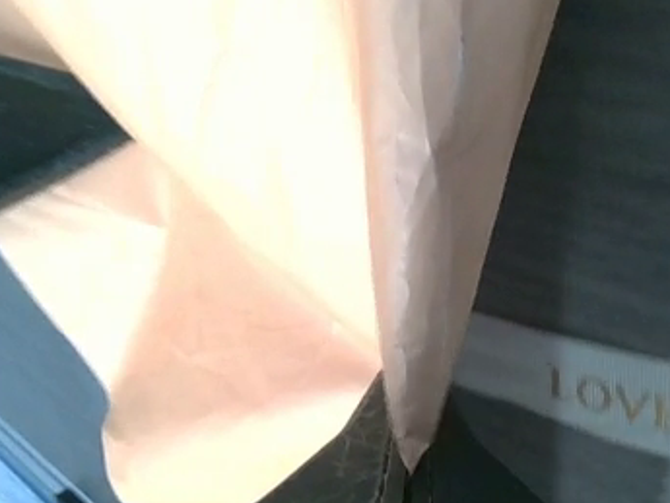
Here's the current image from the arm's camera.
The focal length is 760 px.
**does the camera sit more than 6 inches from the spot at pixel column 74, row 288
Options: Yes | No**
Yes

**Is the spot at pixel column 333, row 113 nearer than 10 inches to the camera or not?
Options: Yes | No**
Yes

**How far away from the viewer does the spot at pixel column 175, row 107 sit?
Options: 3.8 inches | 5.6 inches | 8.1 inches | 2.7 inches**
8.1 inches

